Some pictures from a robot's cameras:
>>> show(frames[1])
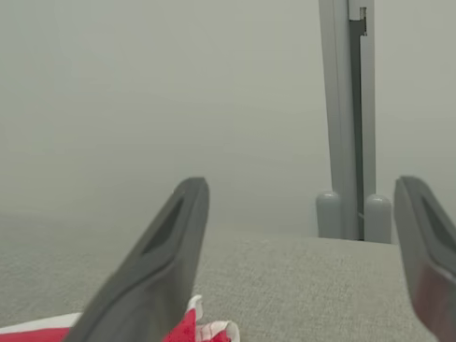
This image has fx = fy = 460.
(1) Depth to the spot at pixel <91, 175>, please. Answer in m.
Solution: 0.875 m.
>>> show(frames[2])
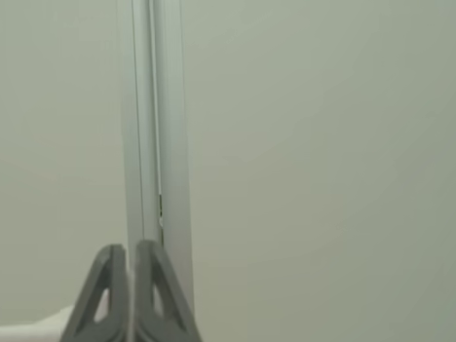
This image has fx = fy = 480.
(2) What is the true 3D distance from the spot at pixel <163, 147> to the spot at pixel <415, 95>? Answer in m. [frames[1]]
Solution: 0.411 m.
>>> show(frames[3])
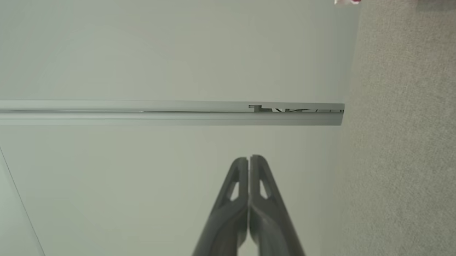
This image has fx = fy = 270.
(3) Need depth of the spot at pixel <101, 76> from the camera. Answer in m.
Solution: 0.740 m.
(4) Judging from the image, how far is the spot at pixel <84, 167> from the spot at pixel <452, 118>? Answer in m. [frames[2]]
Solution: 0.385 m.
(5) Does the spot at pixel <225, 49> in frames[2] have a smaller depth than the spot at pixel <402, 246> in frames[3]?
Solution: No.
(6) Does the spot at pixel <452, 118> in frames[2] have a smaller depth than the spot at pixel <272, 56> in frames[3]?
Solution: Yes.
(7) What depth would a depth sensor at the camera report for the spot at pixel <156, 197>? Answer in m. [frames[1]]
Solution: 0.836 m.
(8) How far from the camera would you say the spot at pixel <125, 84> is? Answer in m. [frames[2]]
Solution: 0.563 m.
